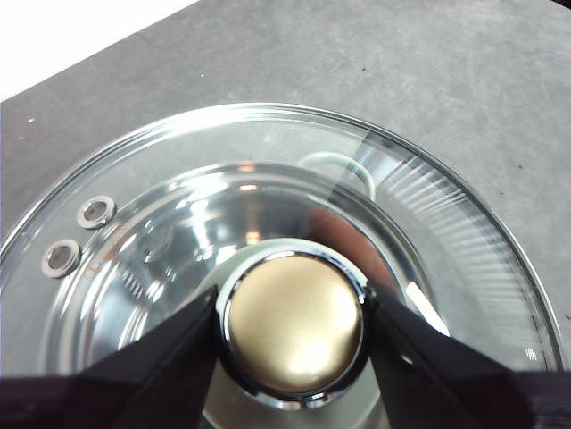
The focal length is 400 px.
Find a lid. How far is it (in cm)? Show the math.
Location: (118, 248)
Opposite edges: (6, 241), (511, 235)
Apparent size = sqrt((511 - 6)**2 + (241 - 235)**2) = 505 px
Physical size ~ 21.4 cm
Distance = focal length * physical size / apparent size = 400 * 21.4 / 505 = 17.0 cm
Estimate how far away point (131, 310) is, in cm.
18.8
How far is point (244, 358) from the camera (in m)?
0.104
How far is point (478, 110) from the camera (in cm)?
53.9
